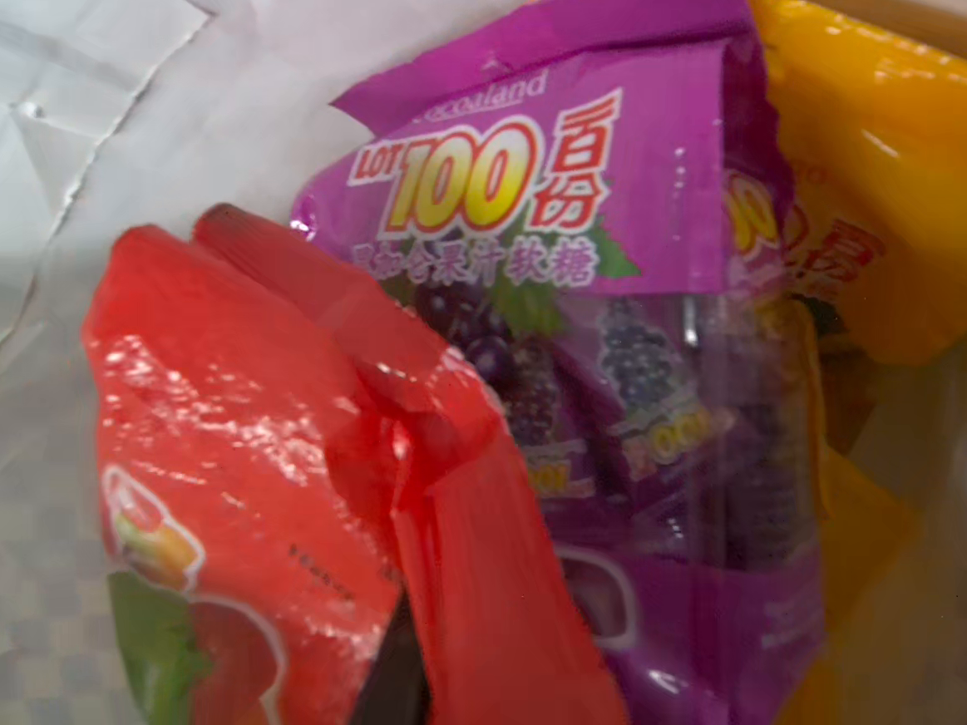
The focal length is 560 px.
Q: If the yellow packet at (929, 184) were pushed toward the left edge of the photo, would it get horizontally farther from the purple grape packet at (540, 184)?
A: no
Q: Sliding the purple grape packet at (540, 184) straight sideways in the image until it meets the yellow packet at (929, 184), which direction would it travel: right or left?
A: right
